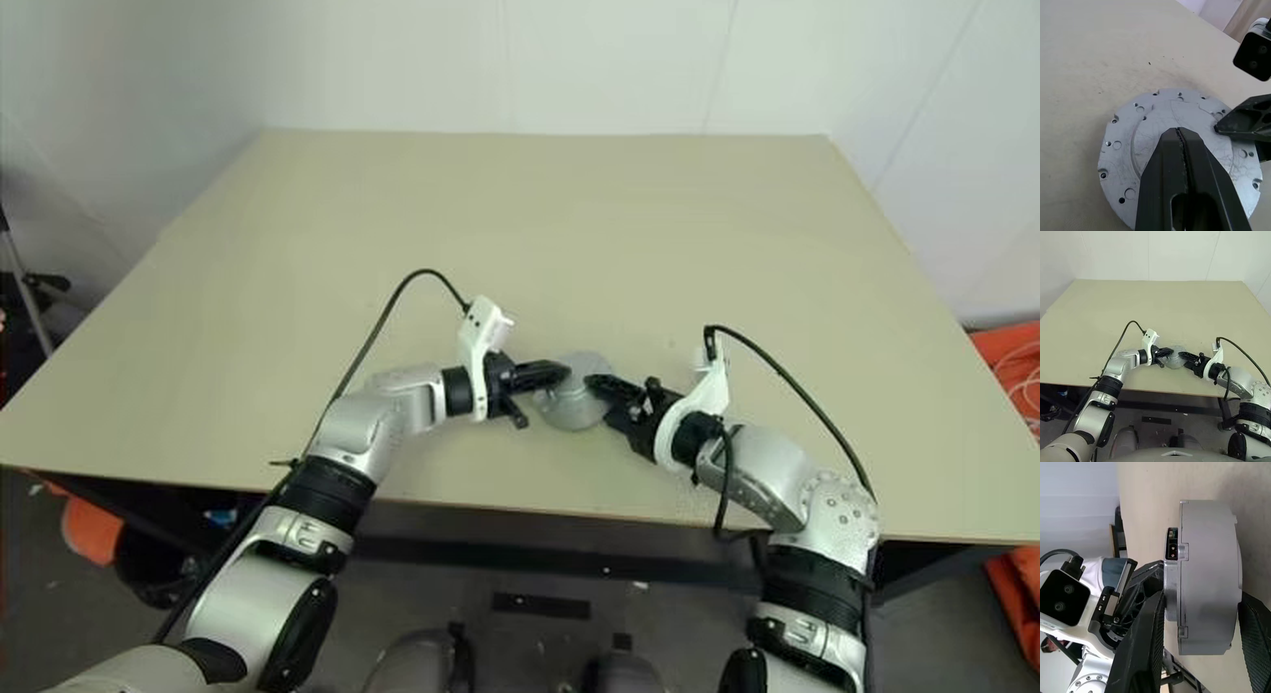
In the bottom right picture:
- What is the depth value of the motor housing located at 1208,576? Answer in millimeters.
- Depth: 81 mm.
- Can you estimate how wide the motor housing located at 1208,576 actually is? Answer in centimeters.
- Just about 3.3 cm.
